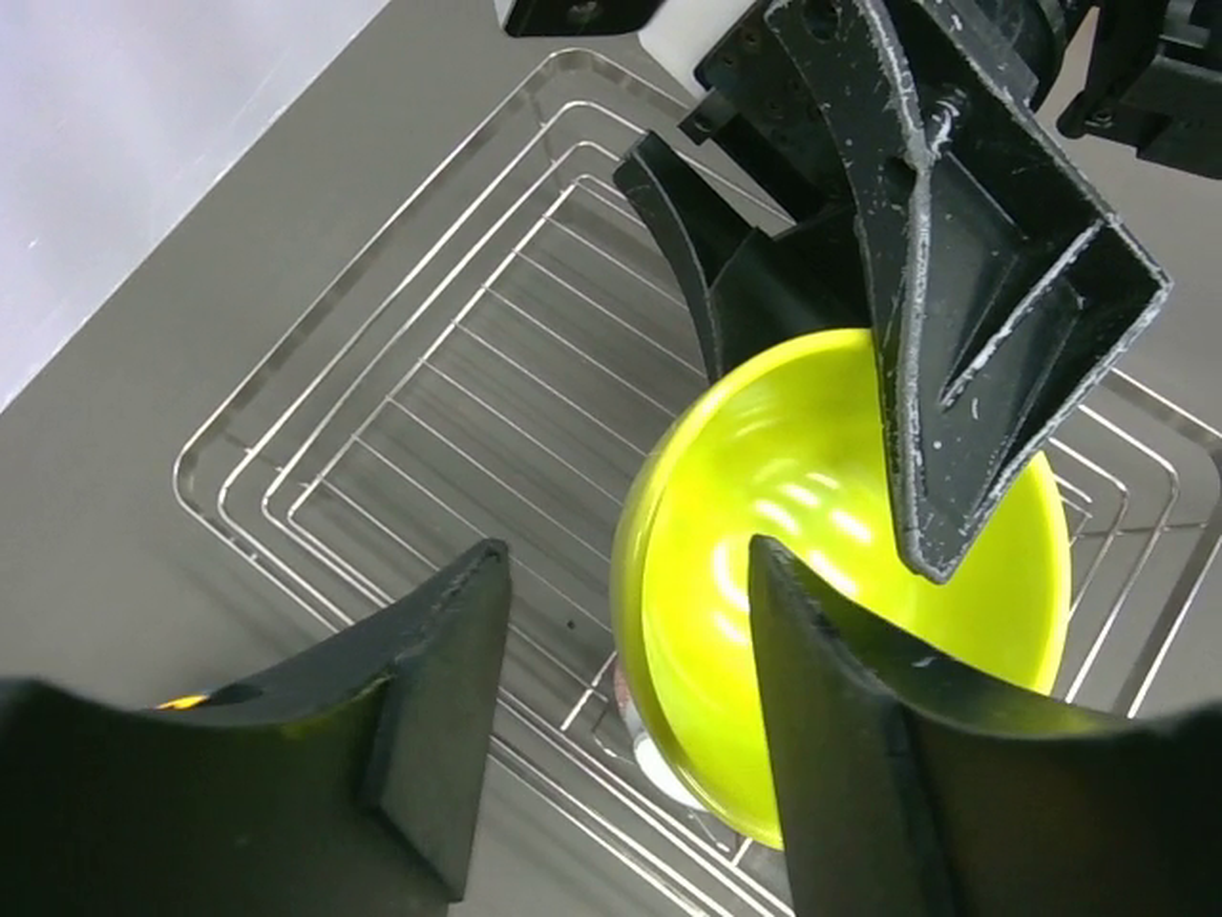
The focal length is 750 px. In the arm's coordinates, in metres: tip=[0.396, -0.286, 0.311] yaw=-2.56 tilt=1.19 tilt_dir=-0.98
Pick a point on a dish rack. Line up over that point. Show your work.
Dish rack: at (482, 383)
Where the gripper would land: (625, 555)
Error right in the image ≈ -0.095 m
Error up in the image ≈ 0.161 m
Image right, in the arm's axes = (cos(yaw), sin(yaw)) = (cos(-2.56), sin(-2.56)) = (-0.836, -0.549)
Image up, in the arm's axes = (-sin(yaw), cos(yaw)) = (0.549, -0.836)
Move = error right * image right + error up * image up = -0.095 * (-0.836, -0.549) + 0.161 * (0.549, -0.836) = (0.168, -0.082) m
New position = tip + move = (0.396, -0.286) + (0.168, -0.082) = (0.564, -0.368) m
Length of the move = sqrt(0.168^2 + (-0.082)^2) = 0.187 m
Lined up to begin with (within 0.02 m)? 0.187 >= 0.02, so no
